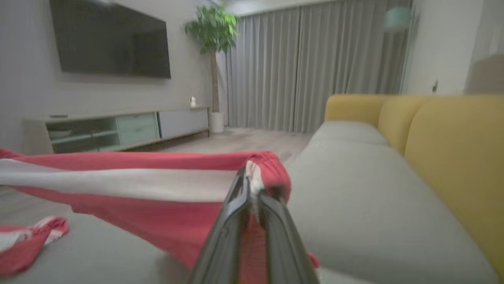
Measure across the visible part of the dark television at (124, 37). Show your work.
Actual size ≈ 117.7 cm
Edge pixels: (55, 34), (167, 40)
Size in the image = √((167 - 55)² + (40 - 34)²) = 112 px
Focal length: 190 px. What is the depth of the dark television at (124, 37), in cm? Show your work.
Depth = focal length × actual size / size in the image = 190 × 117.7 / 112 = 199.7 cm
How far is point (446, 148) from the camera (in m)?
0.705
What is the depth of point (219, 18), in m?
2.821
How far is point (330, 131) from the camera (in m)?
1.669
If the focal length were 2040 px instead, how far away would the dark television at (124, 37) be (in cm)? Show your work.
Depth = focal length × actual size / size in the image = 2040 × 117.7 / 112 = 2143.8 cm
